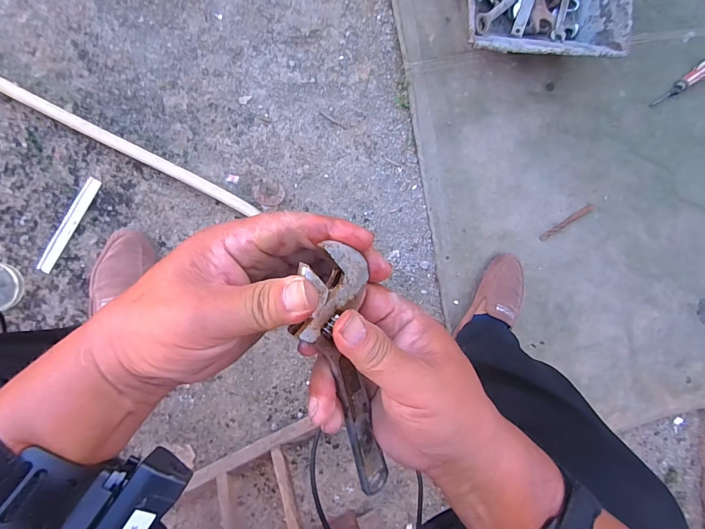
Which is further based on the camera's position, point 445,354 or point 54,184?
point 54,184

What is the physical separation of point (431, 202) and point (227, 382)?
0.52 metres

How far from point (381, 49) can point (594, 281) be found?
635 mm

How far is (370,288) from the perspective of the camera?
0.749ft

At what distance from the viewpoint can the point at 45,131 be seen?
63.0cm

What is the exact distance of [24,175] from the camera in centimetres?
63.2

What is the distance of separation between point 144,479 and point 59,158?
639 mm

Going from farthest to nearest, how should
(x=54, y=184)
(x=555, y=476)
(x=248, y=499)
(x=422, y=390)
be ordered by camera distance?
(x=248, y=499), (x=54, y=184), (x=555, y=476), (x=422, y=390)

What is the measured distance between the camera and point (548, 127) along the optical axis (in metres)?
0.73

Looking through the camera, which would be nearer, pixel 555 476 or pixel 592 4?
pixel 555 476

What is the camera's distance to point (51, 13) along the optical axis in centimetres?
60.9

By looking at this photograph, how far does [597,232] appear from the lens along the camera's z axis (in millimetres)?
758

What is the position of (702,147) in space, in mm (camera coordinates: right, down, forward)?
(746, -249, 759)

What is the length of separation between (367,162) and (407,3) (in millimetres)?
298

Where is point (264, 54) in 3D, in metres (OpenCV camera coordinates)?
(-0.156, -0.376, 0.666)

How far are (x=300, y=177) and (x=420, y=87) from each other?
0.935 feet

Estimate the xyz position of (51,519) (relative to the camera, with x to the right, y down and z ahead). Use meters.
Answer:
(-0.149, 0.127, 0.191)

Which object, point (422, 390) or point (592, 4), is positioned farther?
point (592, 4)

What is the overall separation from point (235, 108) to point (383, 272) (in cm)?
58.5

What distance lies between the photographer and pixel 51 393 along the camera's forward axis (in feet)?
0.63

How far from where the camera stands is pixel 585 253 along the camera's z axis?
762mm

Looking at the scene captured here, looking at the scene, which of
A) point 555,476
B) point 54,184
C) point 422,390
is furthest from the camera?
point 54,184

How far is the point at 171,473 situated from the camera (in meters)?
0.23
